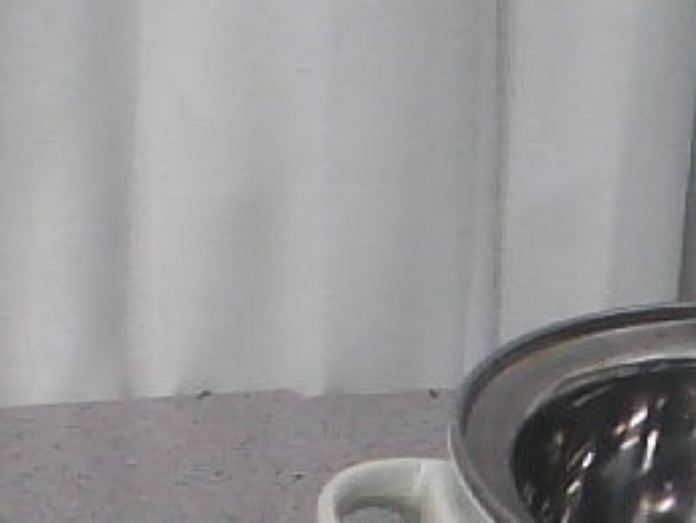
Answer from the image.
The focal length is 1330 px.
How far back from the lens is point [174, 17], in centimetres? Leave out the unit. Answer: 65.8
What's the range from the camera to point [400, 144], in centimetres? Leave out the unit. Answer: 68.1
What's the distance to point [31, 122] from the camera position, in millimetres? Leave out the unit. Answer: 665
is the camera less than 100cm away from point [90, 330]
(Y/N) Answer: Y
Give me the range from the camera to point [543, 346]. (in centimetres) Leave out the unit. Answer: 43.4
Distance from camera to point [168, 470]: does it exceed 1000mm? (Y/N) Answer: N
